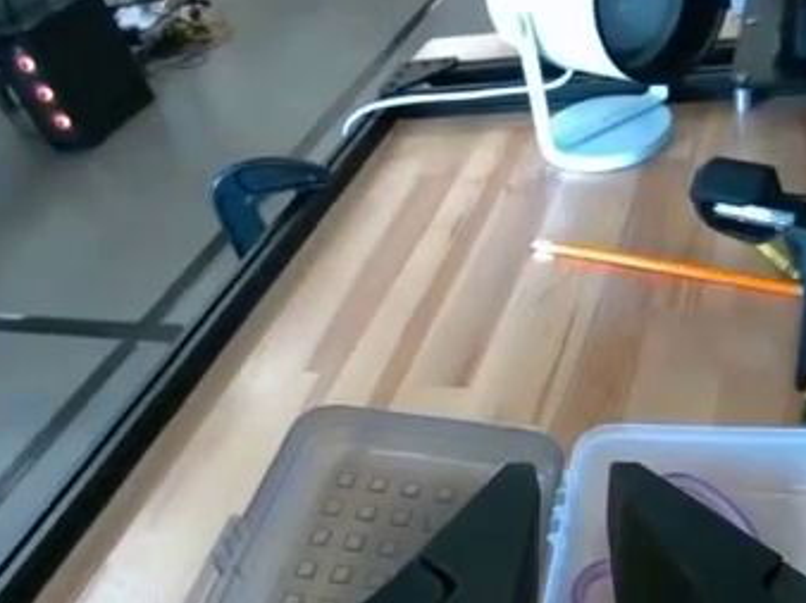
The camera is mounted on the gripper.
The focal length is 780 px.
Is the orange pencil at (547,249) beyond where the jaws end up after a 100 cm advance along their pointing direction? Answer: no
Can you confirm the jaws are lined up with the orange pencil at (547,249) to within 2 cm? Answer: no
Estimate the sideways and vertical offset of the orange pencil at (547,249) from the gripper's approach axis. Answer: right by 1.1 cm, down by 4.6 cm
